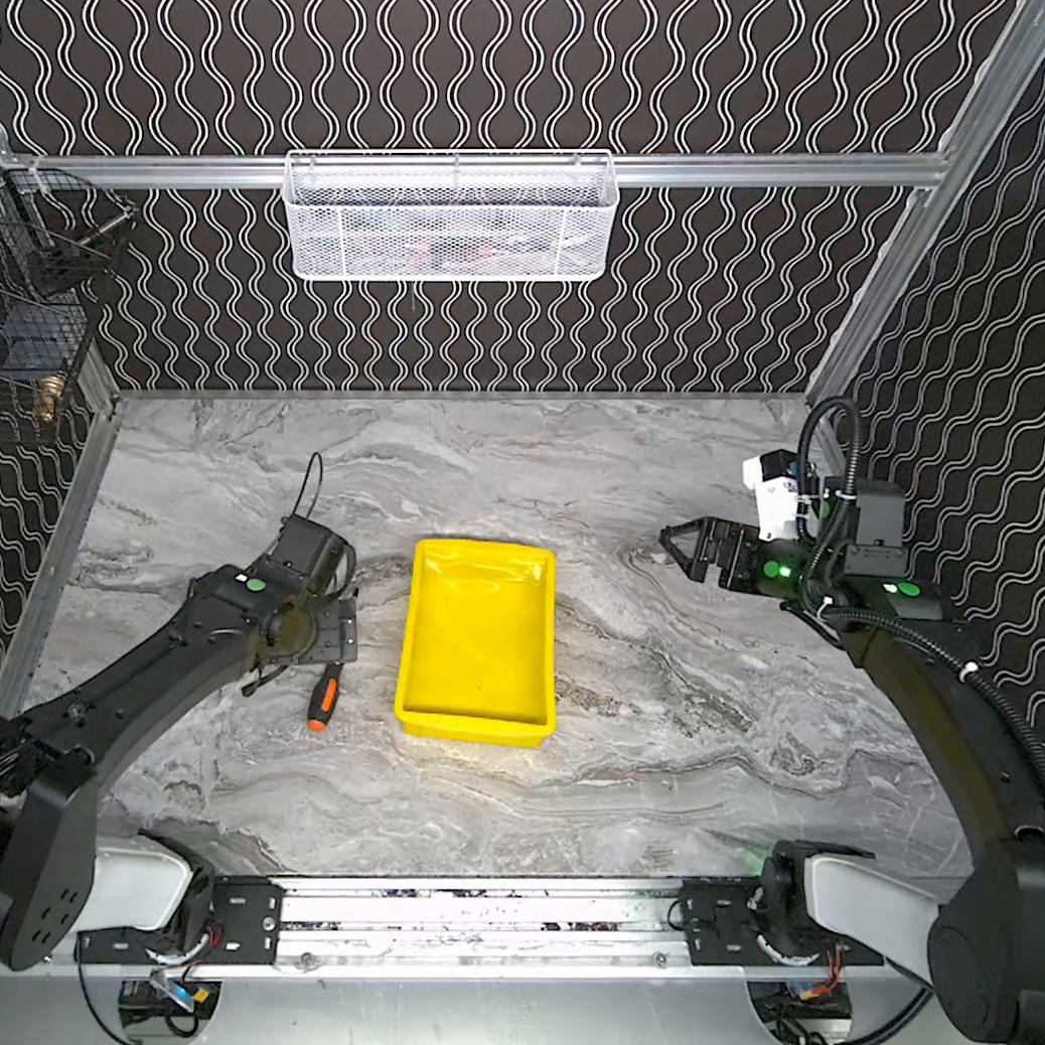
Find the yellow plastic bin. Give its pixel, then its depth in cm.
(476, 660), 93.2 cm
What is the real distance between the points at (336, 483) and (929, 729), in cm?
79.8
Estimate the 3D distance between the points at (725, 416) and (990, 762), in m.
0.80
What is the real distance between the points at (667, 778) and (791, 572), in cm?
30.7
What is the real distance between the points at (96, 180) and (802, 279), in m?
0.98
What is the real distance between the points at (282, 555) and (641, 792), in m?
0.49
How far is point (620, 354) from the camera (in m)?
1.20
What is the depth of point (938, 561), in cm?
98.2
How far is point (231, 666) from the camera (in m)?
0.58
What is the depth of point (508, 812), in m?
0.83
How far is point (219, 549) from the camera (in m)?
1.05
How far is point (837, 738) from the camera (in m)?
0.88
